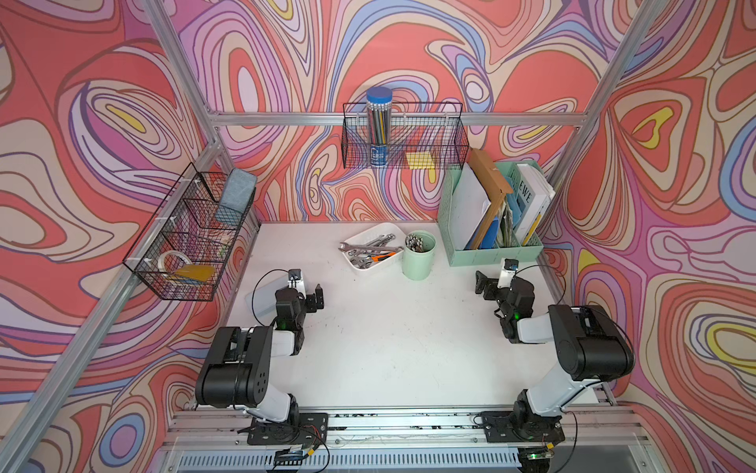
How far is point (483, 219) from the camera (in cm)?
94.4
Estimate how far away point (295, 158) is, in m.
1.042
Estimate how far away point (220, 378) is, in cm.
45.1
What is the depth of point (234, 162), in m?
1.030
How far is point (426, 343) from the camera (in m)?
0.898
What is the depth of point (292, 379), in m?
0.832
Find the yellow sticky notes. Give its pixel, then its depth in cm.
(421, 159), 92.2 cm
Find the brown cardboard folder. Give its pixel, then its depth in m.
(497, 189), 0.846 m
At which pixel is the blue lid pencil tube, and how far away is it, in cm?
(378, 135), 79.3 cm
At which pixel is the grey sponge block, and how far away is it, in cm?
(238, 190), 82.5 cm
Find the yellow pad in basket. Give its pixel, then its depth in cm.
(201, 272), 68.5 cm
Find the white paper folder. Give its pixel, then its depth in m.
(471, 202), 0.971 m
